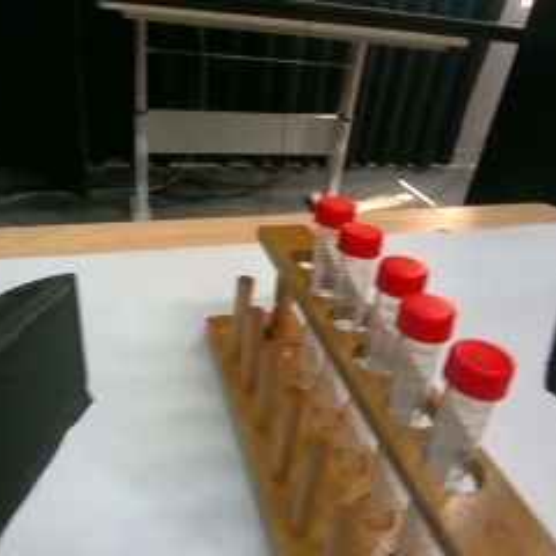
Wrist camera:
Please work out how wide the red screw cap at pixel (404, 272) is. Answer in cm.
2.0
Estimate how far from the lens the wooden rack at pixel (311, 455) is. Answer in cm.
20.7
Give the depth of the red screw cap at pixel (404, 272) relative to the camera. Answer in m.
0.205
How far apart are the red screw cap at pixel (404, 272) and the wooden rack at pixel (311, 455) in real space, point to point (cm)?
8.4
